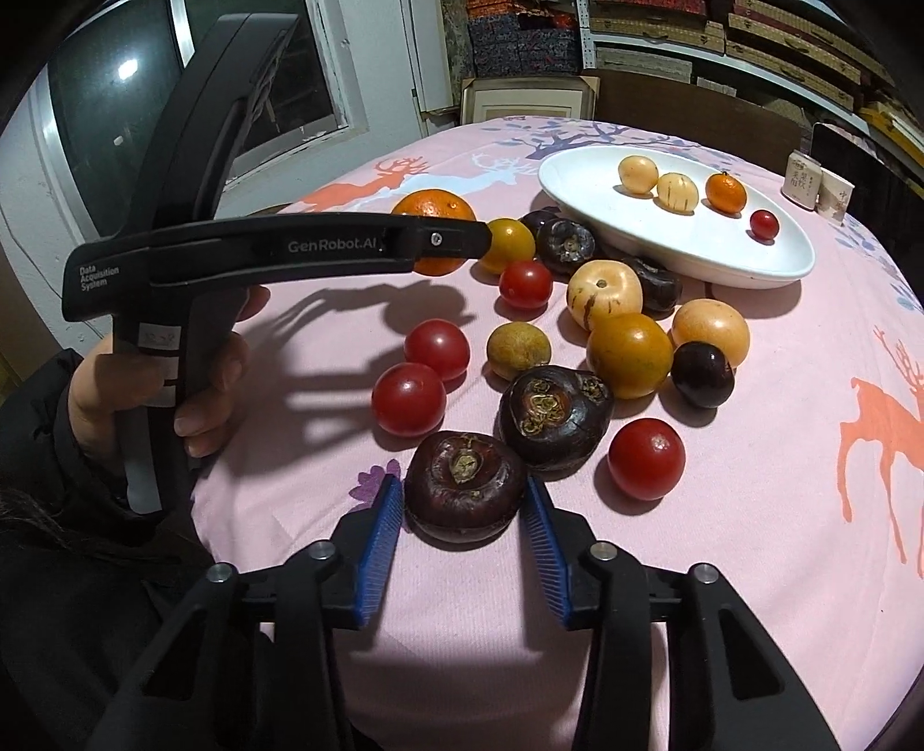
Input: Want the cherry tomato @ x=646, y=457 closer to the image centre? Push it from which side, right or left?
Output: Right
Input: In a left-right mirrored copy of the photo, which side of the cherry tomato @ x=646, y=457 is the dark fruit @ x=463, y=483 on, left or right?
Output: Right
